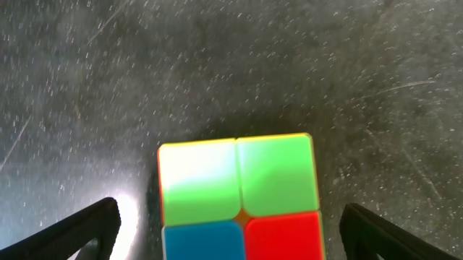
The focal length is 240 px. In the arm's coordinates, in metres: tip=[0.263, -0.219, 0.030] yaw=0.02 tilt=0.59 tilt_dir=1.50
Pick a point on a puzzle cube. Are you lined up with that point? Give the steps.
Puzzle cube: pixel (240, 180)
Where the gripper would land: (230, 204)
Gap right in the image ≈ 0.000 m
Gap up in the image ≈ 0.013 m
Image right, in the arm's axes = (cos(yaw), sin(yaw)) = (cos(0.02), sin(0.02)) = (1.000, 0.020)
Image up, in the arm's axes = (-sin(yaw), cos(yaw)) = (-0.020, 1.000)
Move = gap right × image right + gap up × image up = 0.000 × (1.000, 0.020) + 0.013 × (-0.020, 1.000) = (0.000, 0.013) m
Goal = tip + move = (0.263, -0.219) + (0.000, 0.013) = (0.263, -0.206) m
Distance to move = √(0.000² + 0.013²) = 0.013 m
Lined up (within 0.02 m)? 0.013 < 0.02, so yes
